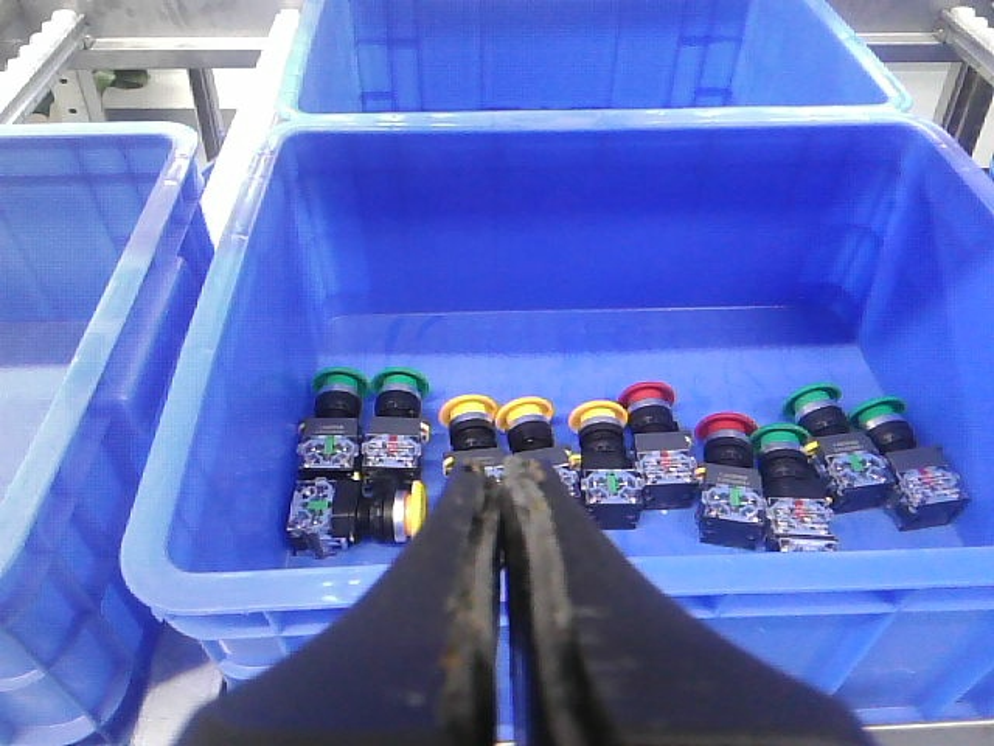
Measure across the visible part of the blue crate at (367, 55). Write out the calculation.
True span ≈ 42.5 cm
Edges: (290, 58), (868, 51)
Apparent span = √((868 - 290)² + (58 - 51)²) = 578 px
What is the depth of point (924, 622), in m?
0.301
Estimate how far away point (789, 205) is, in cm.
53.2
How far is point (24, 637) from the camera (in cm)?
28.8
